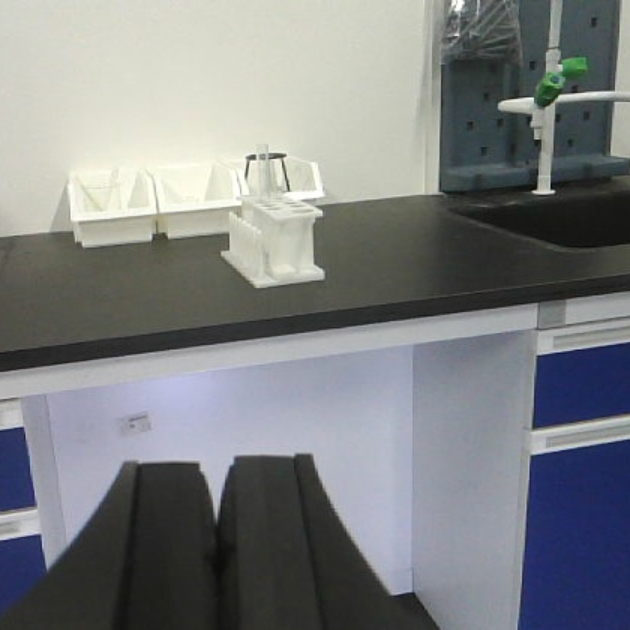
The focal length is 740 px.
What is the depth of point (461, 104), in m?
1.579
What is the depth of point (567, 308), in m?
0.963
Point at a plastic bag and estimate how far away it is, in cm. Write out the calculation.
Position in the image: (480, 29)
Edges: (444, 31), (519, 31)
Size in pixels = 519 - 444 = 75 px
Actual size ~ 15.6 cm
Depth = focal length * actual size / size in pixels = 740 * 15.6 / 75 = 153.9 cm
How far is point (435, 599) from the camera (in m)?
1.402
